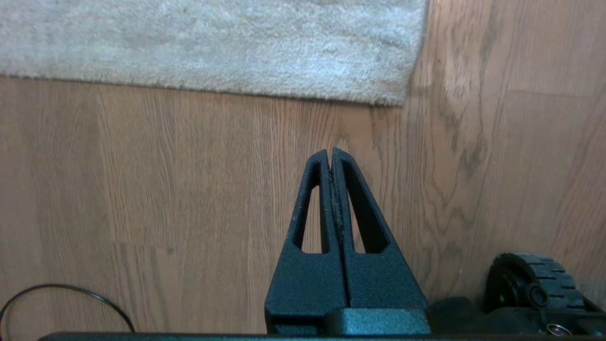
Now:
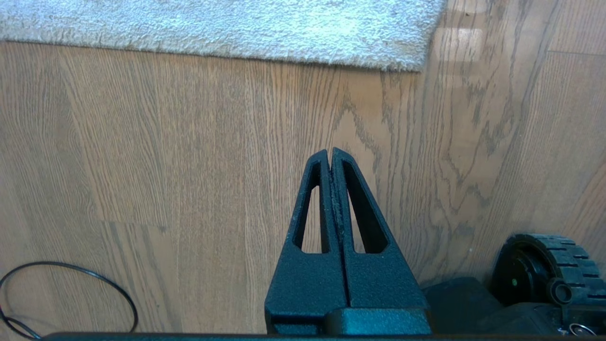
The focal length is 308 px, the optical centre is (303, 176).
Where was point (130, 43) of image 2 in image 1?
[158, 82]
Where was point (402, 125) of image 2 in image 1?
[390, 152]
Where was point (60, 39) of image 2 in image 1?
[99, 78]
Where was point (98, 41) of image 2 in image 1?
[131, 80]
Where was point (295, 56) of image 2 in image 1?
[297, 93]
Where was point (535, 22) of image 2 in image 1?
[495, 67]
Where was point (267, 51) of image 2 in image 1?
[273, 89]
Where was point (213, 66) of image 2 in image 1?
[227, 101]
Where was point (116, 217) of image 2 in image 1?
[127, 239]
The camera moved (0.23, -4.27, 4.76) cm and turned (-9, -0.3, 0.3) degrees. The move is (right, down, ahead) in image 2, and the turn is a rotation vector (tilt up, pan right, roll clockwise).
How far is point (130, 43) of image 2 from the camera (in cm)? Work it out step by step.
Match in image 1: (158, 82)
Lens distortion: small
Corrected for the turn = (158, 82) rotated by (9, 0.3, -0.3) degrees = (150, 27)
Disparity in x = 150 - 130 = 20 px
Pixels from centre = 150 - 303 = -153 px
Depth = (focal length * move right - pixels from centre * move ahead) / disparity = (308 * 0.23 - (-153) * 4.76) / 20 = (70.84 - (-728.28)) / 20 = 799.12 / 20 = 40.0 cm
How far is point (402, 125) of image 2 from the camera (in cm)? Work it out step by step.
Match in image 1: (390, 152)
Lens distortion: small
Corrected for the turn = (390, 152) rotated by (9, 0.3, -0.3) degrees = (394, 102)
Disparity in y = 102 - 125 = -23 px
Pixels from centre = 102 - 176 = -74 px
Depth = (focal length * move down - pixels from centre * move ahead) / disparity = (308 * (-4.27) - (-74) * 4.76) / (-23) = (-1315.16 - (-352.24)) / (-23) = -962.92 / (-23) = 41.9 cm
